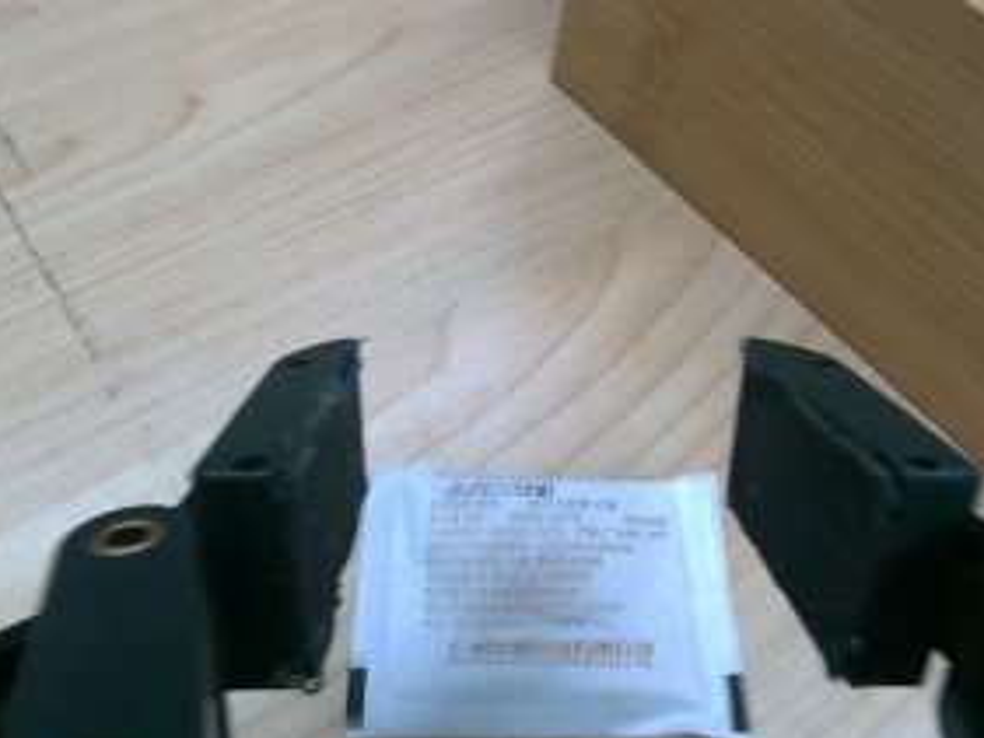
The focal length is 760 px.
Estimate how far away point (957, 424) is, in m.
0.164
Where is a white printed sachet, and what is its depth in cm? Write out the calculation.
Location: (541, 606)
Opposite edges: (356, 604), (734, 608)
Span in the image = sqrt((734 - 356)^2 + (608 - 604)^2) = 378 px
Real span: about 6.8 cm
Distance = focal length * real span / span in the image = 760 * 6.8 / 378 = 13.7 cm
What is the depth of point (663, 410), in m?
0.163
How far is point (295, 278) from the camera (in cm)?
17.0
